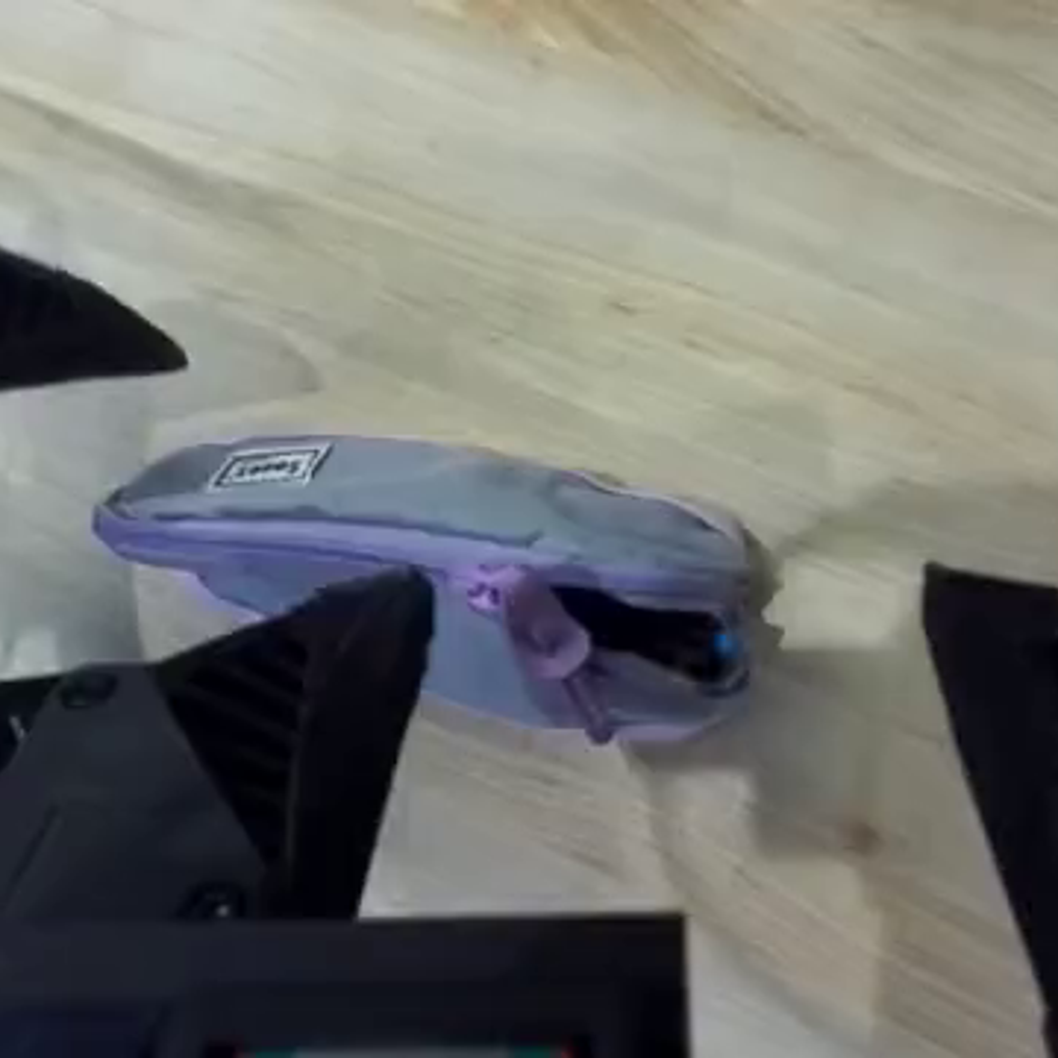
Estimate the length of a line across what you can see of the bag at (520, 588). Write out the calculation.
True size ≈ 20.6 cm
Edges: (130, 480), (750, 652)
Size in the image = √((750 - 130)² + (652 - 480)²) = 643 px
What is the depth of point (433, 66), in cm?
42.0
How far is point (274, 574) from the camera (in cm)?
33.1
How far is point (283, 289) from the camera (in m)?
0.426
